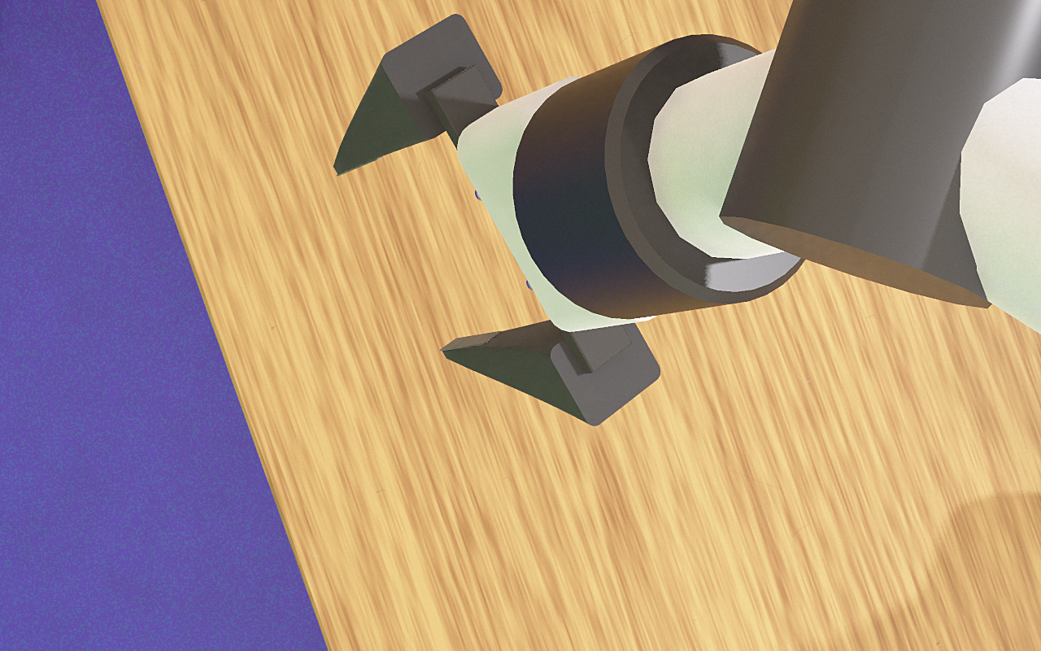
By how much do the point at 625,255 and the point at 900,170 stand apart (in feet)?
0.334

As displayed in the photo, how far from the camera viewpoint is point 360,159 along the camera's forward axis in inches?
23.43

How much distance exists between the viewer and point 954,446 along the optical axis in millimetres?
739

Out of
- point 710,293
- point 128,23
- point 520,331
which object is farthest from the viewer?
point 128,23

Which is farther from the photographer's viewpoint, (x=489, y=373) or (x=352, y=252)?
(x=352, y=252)

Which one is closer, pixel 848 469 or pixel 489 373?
pixel 489 373

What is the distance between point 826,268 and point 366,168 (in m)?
0.214

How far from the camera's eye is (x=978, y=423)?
73.9cm

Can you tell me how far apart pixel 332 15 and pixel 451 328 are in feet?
0.499

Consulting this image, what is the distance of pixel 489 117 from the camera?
508 mm

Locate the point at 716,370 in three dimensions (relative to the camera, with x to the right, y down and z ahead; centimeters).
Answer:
(8.9, 2.1, 73.9)

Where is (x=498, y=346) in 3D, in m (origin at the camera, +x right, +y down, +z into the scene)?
(-0.008, 0.008, 0.589)

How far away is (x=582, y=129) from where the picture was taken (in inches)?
17.32

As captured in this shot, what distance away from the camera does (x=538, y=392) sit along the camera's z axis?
57.5 centimetres

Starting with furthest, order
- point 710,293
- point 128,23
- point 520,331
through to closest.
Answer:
point 128,23, point 520,331, point 710,293

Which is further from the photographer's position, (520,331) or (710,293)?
(520,331)

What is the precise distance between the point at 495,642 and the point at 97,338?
0.813 meters

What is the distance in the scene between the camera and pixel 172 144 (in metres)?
0.739

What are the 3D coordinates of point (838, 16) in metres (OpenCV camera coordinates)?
(0.070, -0.068, 0.360)

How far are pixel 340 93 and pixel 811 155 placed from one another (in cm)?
41.6

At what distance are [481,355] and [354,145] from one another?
90 mm

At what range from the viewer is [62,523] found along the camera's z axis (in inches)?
57.25

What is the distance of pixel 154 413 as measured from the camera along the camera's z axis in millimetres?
1454
